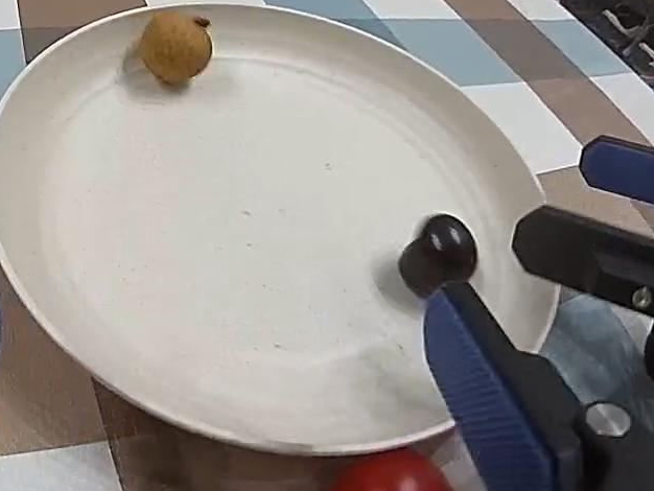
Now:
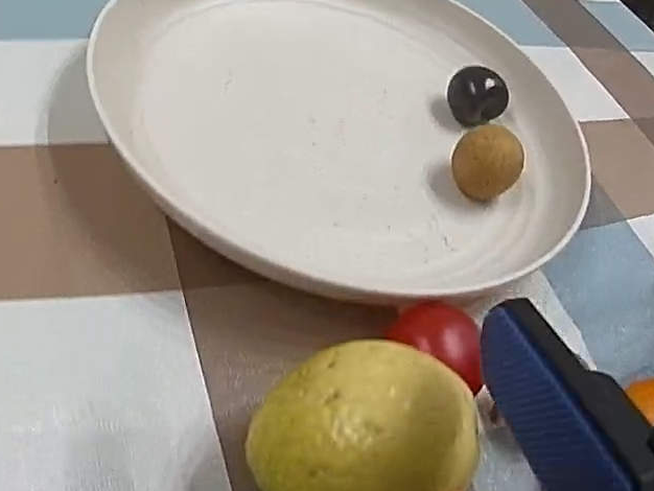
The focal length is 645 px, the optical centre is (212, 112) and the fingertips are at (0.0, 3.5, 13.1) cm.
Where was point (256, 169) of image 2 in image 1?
[183, 288]
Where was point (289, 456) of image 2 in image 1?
out of view
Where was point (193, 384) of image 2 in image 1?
out of view
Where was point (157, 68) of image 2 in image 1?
[67, 159]
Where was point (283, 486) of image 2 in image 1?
out of view
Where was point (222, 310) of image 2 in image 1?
[152, 463]
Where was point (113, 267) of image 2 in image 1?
[28, 417]
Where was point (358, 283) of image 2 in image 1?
[305, 439]
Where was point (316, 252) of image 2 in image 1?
[255, 395]
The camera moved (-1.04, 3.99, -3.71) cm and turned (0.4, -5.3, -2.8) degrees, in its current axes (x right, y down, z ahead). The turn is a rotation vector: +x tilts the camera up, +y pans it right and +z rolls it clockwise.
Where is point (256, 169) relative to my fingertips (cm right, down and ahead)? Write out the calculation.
In image 1: (183, 288)
Lens distortion: small
Corrected for the turn = (183, 288) rotated by (-0.4, 5.3, 2.8) degrees = (234, 293)
Disparity in y = 293 − 169 = 124 px
Pixels from centre = 293 − 112 = 181 px
Depth = (focal length × move down − pixels from centre × move ahead) / disparity = (645 × 3.99 − 181 × (-3.71)) / 124 = (2573.55 − (-671.51)) / 124 = 3245.06 / 124 = 26.2 cm
Right of the camera = (x − centre x) × depth / focal length = (256 − 212) × 26.2 / 645 = 1.8 cm
Down from the camera = (y − centre y) × depth / focal length = (169 − 112) × 26.2 / 645 = 2.3 cm
Offset = (right, down, depth) − fingertips = (1.8, 2.3, 26.2) − (0.0, 3.5, 13.1) = (1.8, -1.2, 13.1) cm
Between the fingers? no
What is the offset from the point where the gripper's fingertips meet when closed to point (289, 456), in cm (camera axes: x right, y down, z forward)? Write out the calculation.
In image 1: out of view, so can't triangulate
Depth ≈ 13.8 cm
Right of the camera ≈ 1.9 cm
Down from the camera ≈ 8.3 cm
Offset = (right, down, depth) − fingertips = (1.9, 8.3, 13.8) − (0.0, 3.5, 13.1) = (1.9, 4.8, 0.7) cm
Between the fingers? no
